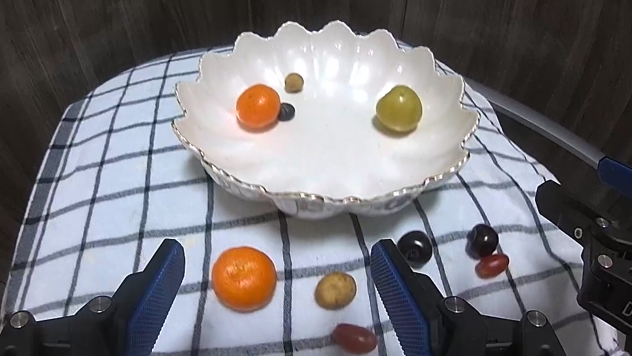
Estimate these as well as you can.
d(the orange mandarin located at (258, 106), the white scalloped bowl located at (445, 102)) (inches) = 8
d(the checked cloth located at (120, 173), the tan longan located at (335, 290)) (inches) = 9
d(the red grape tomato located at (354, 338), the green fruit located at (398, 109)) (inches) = 8
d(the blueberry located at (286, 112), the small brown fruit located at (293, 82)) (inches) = 2
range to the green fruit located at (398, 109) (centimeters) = 28
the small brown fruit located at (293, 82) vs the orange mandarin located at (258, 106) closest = orange mandarin
